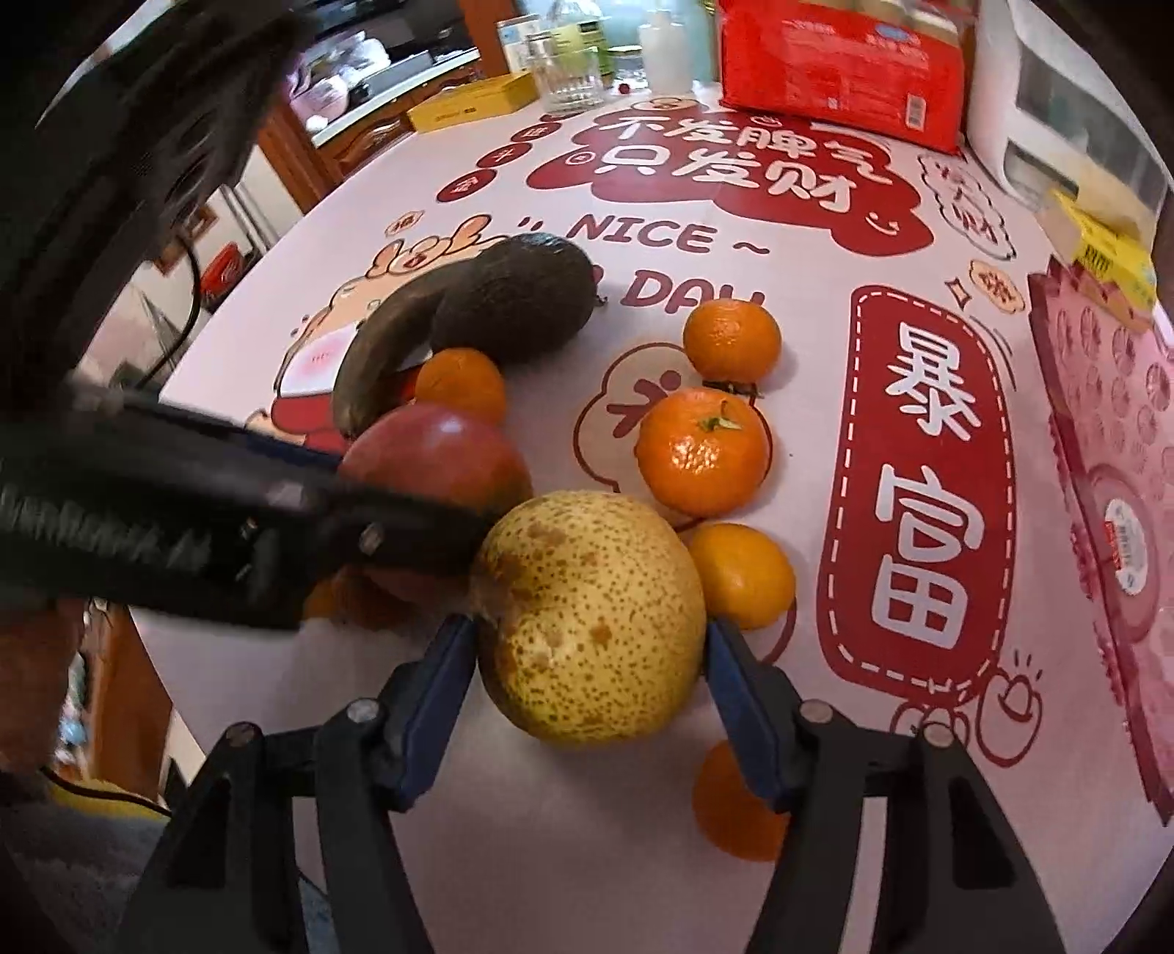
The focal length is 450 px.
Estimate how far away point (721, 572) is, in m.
0.128
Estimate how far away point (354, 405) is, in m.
0.195
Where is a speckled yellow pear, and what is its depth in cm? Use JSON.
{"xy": [591, 616], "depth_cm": 9.2}
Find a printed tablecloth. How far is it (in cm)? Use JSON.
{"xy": [734, 161], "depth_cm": 26.9}
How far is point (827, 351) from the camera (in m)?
0.180
